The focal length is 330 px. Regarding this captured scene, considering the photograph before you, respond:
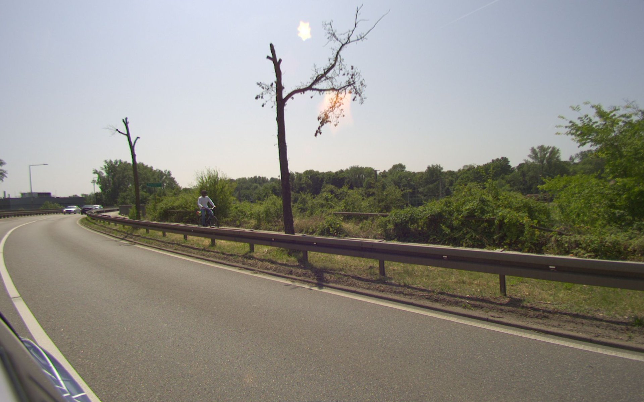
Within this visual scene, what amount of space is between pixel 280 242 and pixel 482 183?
255 inches

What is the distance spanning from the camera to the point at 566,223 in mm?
8594

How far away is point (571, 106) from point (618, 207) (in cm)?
280

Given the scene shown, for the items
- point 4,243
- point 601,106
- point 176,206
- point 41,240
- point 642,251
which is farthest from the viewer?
point 176,206

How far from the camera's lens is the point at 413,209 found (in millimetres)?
9751

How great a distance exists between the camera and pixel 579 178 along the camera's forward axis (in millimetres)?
8378

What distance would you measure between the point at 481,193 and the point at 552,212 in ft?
5.91

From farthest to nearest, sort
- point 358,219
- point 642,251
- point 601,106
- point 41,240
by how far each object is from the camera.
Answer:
1. point 41,240
2. point 358,219
3. point 601,106
4. point 642,251

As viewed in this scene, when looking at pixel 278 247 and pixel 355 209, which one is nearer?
pixel 278 247

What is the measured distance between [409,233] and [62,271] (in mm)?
8945

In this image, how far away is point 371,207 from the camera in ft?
42.4

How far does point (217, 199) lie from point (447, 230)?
12.7 meters

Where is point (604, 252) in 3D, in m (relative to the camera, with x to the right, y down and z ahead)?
(5.85, 1.04, 6.81)

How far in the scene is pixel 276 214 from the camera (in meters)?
14.5

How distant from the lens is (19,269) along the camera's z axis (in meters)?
8.11

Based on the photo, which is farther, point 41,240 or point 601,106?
point 41,240

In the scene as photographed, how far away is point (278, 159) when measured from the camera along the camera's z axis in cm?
864

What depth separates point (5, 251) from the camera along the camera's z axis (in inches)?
447

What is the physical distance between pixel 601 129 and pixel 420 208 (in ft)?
17.6

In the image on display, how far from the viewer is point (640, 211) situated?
26.4ft

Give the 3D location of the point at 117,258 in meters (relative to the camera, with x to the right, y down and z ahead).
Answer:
(-5.63, 1.62, 9.44)

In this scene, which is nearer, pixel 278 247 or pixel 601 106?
pixel 278 247

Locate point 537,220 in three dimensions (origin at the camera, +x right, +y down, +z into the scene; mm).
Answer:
(5270, 477, 7987)
